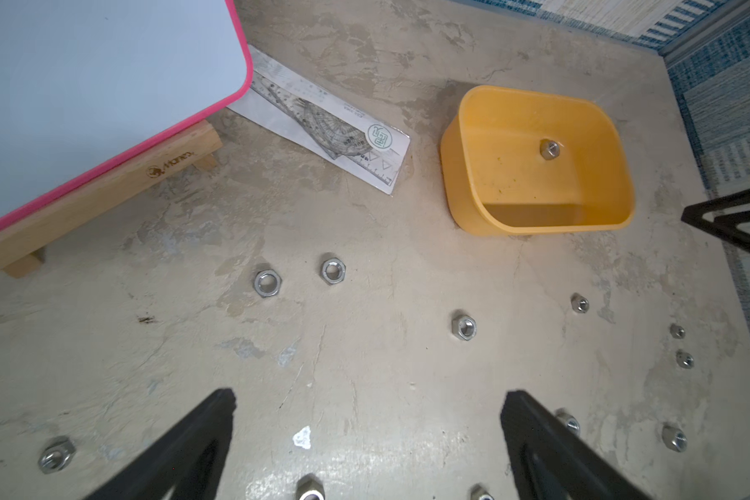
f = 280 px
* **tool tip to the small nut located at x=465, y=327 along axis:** 18.1 centimetres
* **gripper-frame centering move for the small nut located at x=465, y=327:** Right 10.3 centimetres, then down 13.3 centimetres
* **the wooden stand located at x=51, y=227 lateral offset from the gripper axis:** Left 22.1 centimetres
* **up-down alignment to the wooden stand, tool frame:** Up 1.0 centimetres
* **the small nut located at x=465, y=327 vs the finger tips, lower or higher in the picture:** Higher
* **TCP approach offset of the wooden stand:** 11.5 centimetres
